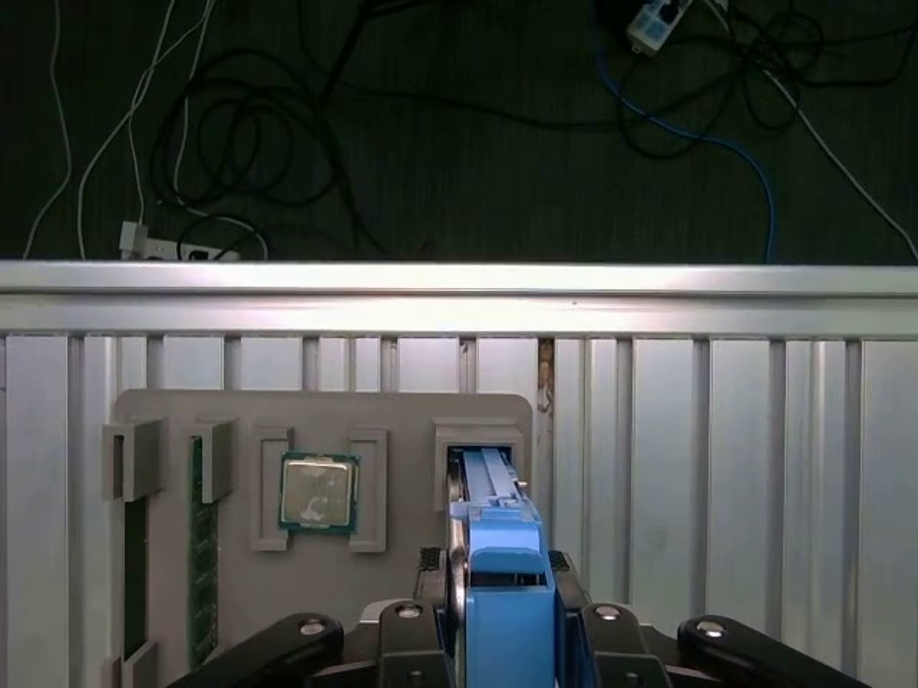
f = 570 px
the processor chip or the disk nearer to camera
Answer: the disk
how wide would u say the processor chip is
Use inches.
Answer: 1.4 in
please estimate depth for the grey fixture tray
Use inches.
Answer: 11.0 in
